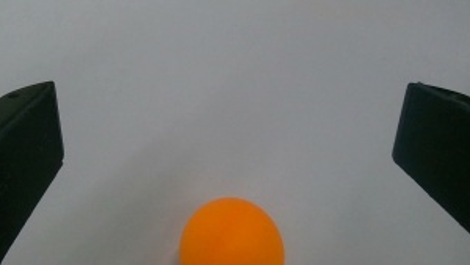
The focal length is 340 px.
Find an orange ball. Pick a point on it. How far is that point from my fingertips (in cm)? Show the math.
Where the fingertips would meet: at (221, 95), depth ≈ 11.2 cm
Orange ball: at (231, 242), depth ≈ 11.9 cm
Forward = object depth − fingertip depth = 11.9 − 11.2 = 0.7 cm
Right of the fingertips ≈ 0.4 cm
Down from the fingertips ≈ 5.2 cm
Distance = √(forward² + right² + down²) = √(0.7² + 0.4² + 5.2²) = 5.3 cm
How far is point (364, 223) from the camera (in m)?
0.17
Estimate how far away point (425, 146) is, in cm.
8.5
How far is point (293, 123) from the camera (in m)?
0.20
